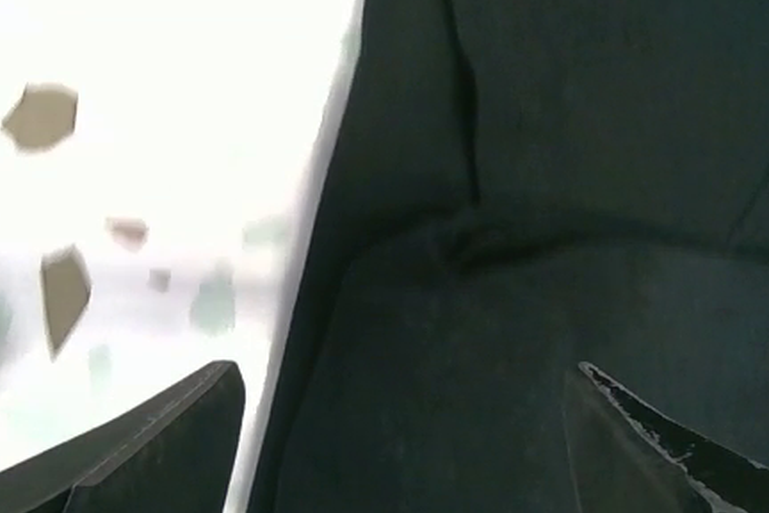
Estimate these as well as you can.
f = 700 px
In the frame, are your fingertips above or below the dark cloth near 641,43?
below
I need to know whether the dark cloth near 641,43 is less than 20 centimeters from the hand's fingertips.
yes
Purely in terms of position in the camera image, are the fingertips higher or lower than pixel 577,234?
lower
